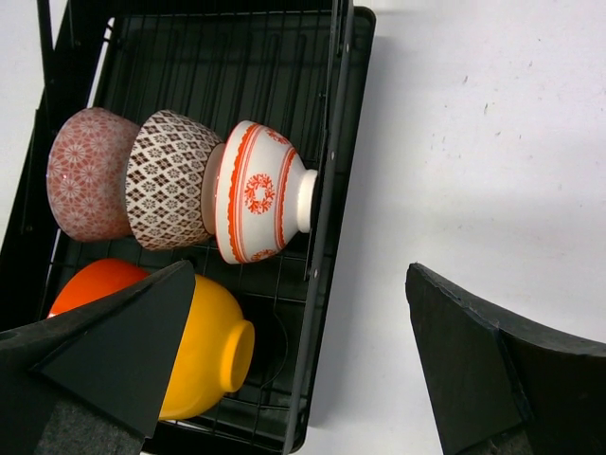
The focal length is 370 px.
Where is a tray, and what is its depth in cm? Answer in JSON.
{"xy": [282, 65], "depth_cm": 38.7}
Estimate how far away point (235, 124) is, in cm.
39.1
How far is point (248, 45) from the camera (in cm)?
39.8
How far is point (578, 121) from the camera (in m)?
0.350
